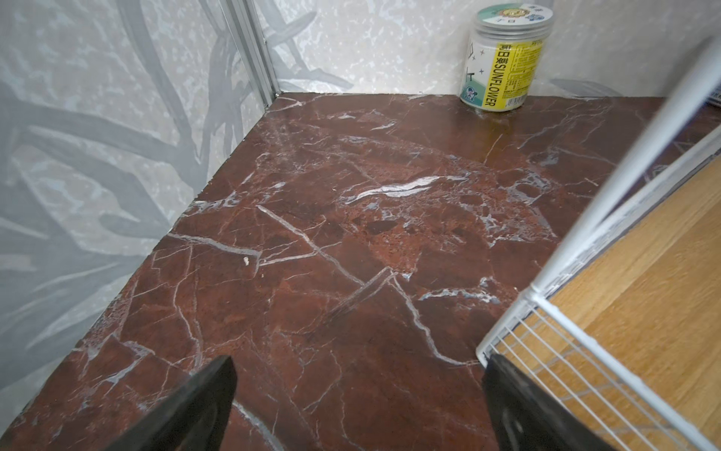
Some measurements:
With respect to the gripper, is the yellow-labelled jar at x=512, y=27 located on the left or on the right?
Hmm, right.
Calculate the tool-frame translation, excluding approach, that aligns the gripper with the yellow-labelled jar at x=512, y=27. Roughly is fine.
Move 16 cm right and 14 cm up.
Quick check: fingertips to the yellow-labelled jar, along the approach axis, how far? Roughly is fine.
26 cm forward.
